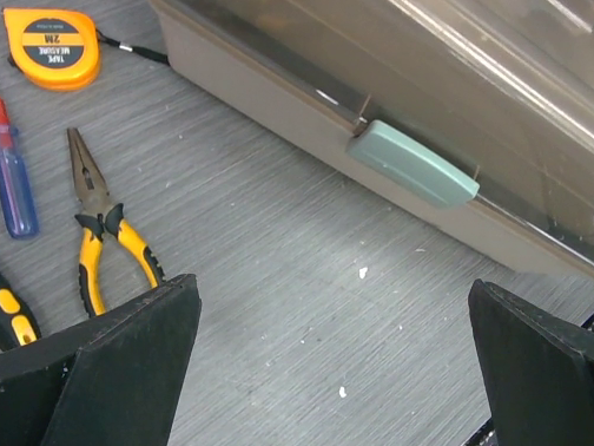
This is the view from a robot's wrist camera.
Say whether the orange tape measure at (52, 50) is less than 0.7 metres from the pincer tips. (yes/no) yes
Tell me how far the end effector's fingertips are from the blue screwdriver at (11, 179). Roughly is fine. 0.30 metres
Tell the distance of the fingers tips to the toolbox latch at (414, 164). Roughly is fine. 0.18 metres
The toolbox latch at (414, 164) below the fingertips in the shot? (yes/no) no
